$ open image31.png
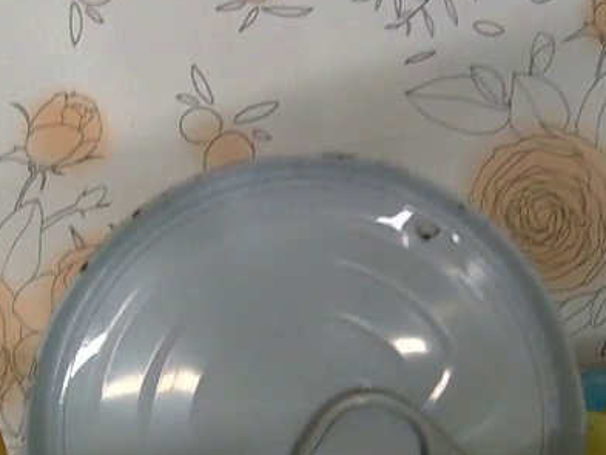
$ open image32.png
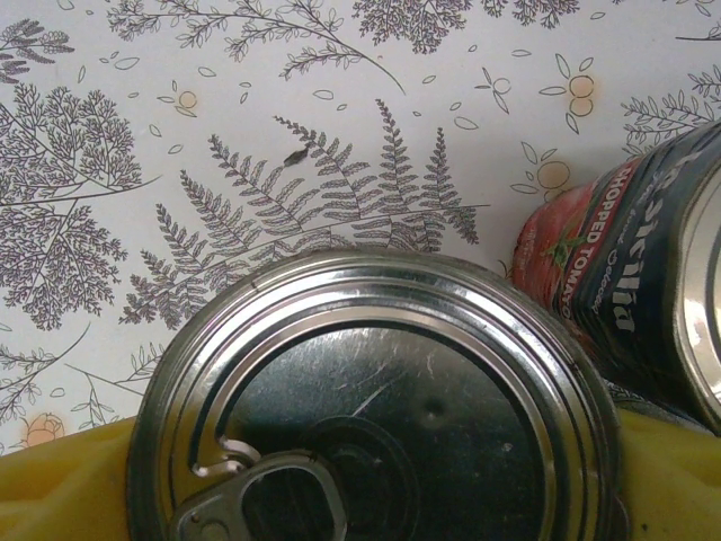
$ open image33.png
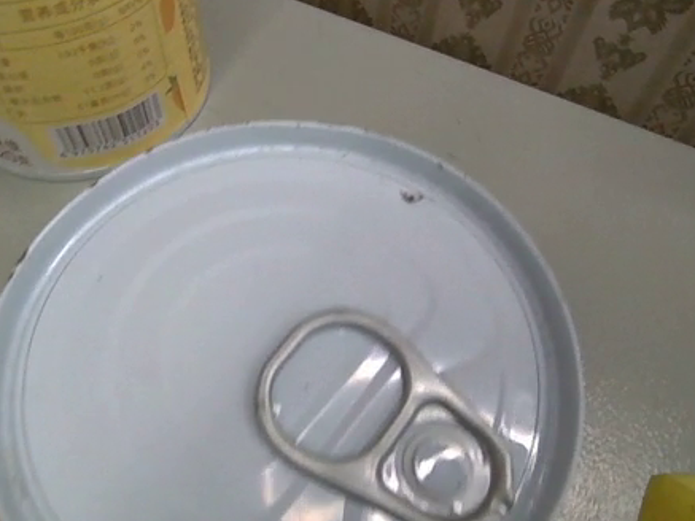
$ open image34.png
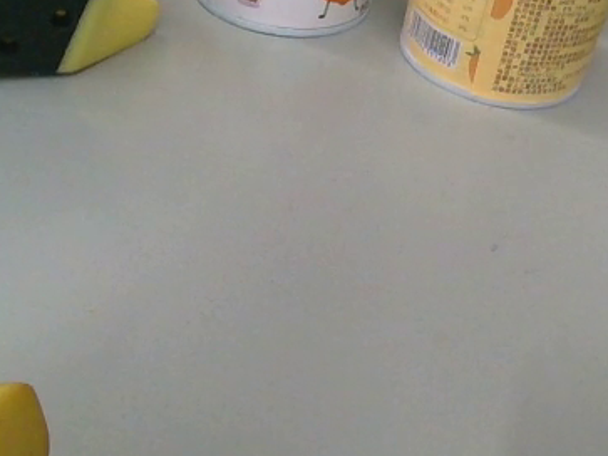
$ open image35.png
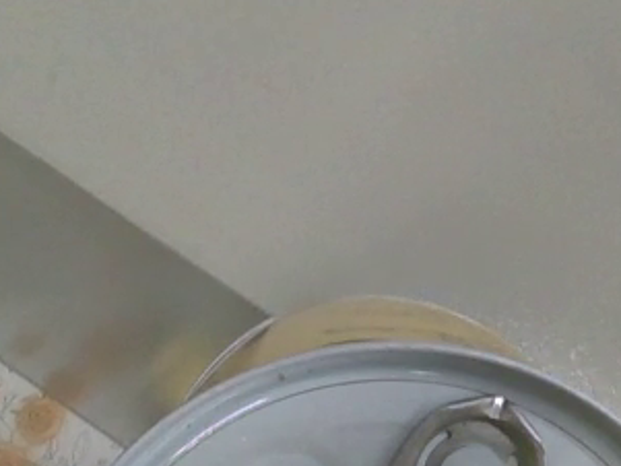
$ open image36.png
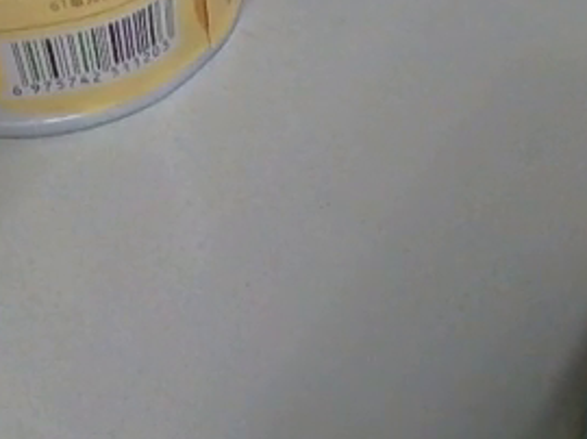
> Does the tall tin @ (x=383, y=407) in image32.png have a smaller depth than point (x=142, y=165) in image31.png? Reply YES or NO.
YES
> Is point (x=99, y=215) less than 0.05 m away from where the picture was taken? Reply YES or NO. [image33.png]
NO
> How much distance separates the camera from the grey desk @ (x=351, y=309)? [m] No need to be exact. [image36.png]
0.12
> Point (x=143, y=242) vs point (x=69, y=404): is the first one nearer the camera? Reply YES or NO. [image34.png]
NO
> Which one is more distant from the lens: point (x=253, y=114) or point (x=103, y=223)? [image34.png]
point (x=253, y=114)
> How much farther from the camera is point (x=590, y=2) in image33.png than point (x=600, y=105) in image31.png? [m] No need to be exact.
0.42
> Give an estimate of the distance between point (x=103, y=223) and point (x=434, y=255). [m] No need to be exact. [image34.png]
0.08
